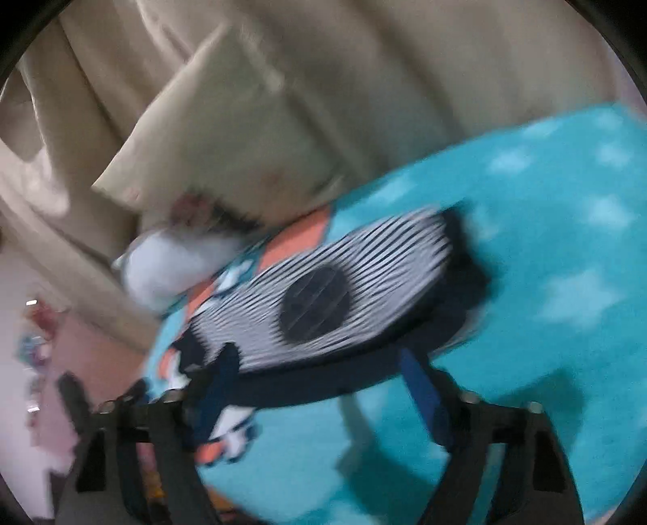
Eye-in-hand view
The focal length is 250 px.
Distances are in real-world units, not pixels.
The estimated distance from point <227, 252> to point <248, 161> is 226 millimeters.
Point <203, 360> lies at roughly 319 millimeters from the camera.
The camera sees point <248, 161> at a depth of 263 millimeters.
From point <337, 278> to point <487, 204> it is 161 millimeters.
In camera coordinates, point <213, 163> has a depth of 252 millimeters.
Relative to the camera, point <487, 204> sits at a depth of 186 millimeters.
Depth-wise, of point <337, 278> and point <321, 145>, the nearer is point <337, 278>.
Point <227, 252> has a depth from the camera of 450 millimeters.
